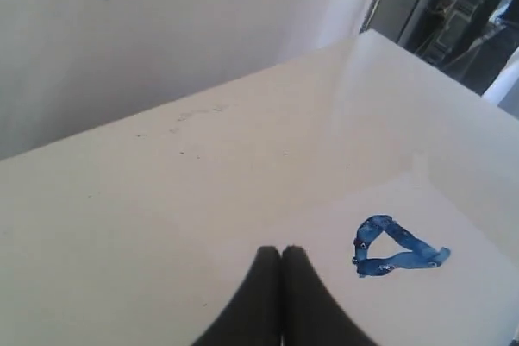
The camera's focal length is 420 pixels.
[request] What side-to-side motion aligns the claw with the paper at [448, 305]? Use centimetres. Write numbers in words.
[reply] right: fifteen centimetres
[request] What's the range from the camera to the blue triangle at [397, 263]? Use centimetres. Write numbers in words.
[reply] forty centimetres
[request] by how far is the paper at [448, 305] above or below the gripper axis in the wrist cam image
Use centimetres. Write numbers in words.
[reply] down: eighteen centimetres
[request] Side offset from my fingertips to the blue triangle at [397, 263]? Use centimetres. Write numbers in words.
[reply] right: eleven centimetres
